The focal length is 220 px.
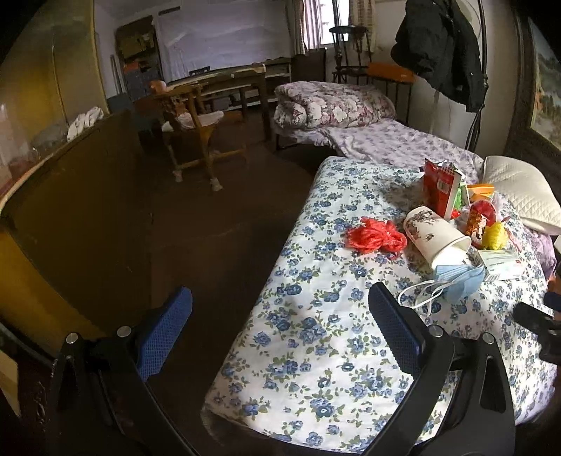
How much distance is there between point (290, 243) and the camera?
272mm

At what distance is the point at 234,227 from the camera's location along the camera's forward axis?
1.060m

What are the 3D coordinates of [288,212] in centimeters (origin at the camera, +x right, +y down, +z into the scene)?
(4.0, -6.5, 112.0)

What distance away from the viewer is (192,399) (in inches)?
18.59

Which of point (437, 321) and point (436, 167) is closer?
point (437, 321)

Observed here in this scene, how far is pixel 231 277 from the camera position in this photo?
2.762 ft

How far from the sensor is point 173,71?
2.108 meters

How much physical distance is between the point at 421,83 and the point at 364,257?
1.784m

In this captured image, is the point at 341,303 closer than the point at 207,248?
Yes

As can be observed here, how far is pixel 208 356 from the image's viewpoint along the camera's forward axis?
23.38 inches

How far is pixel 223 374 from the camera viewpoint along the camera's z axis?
0.517ft

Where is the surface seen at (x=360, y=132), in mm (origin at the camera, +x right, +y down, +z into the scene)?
(471, -548, 1136)

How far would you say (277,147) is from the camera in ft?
5.598

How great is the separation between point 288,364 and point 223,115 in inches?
55.82

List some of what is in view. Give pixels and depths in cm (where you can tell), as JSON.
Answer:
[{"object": "cabinet", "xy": [70, 193]}, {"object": "pillow", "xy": [519, 193]}, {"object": "flat medicine box", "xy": [501, 261]}, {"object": "floral-clothed table", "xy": [316, 326], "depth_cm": 18.9}, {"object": "blue face mask", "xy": [459, 279], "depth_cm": 16.0}, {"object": "wooden chair", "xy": [193, 133], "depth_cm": 110.4}]

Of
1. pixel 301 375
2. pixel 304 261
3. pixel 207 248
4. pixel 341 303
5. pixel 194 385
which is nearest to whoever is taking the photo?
pixel 301 375

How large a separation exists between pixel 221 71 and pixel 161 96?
69.4 cm

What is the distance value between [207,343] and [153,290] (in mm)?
359
